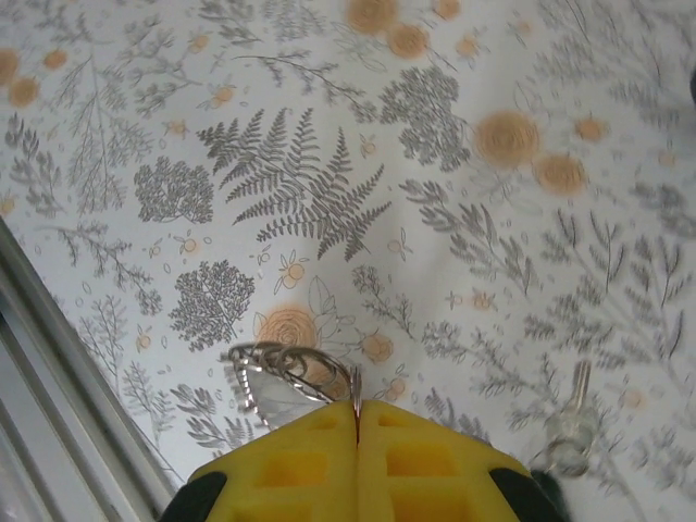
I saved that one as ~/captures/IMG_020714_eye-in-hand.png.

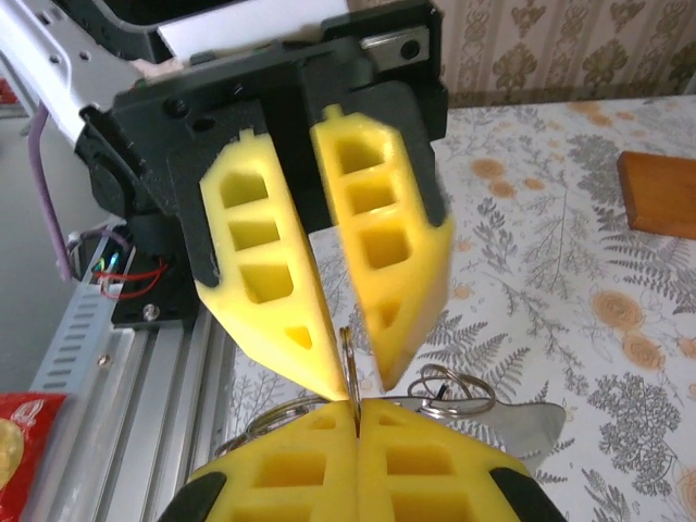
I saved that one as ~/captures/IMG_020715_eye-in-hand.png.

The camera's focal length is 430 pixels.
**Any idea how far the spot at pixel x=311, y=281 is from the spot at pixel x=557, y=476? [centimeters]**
The distance from the spot at pixel x=311, y=281 to the spot at pixel x=557, y=476 is 26.2 cm.

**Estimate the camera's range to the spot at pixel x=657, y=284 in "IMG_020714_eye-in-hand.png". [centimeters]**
Along the camera's viewing axis, the spot at pixel x=657, y=284 in "IMG_020714_eye-in-hand.png" is 24.7 cm out.

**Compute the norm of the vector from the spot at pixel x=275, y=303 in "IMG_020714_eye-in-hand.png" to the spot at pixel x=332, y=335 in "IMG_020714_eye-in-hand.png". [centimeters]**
Between the spot at pixel x=275, y=303 in "IMG_020714_eye-in-hand.png" and the spot at pixel x=332, y=335 in "IMG_020714_eye-in-hand.png", the distance is 4.3 cm.

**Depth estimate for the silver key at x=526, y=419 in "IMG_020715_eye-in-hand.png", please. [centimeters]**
The distance from the camera to the silver key at x=526, y=419 in "IMG_020715_eye-in-hand.png" is 28.9 cm.

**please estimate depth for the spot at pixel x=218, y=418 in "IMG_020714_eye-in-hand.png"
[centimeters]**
The spot at pixel x=218, y=418 in "IMG_020714_eye-in-hand.png" lies at roughly 26.7 cm from the camera.

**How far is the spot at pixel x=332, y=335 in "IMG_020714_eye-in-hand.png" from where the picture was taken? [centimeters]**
Along the camera's viewing axis, the spot at pixel x=332, y=335 in "IMG_020714_eye-in-hand.png" is 26.9 cm out.

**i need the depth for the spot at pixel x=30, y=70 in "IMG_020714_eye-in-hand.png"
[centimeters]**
The distance from the camera to the spot at pixel x=30, y=70 in "IMG_020714_eye-in-hand.png" is 36.5 cm.

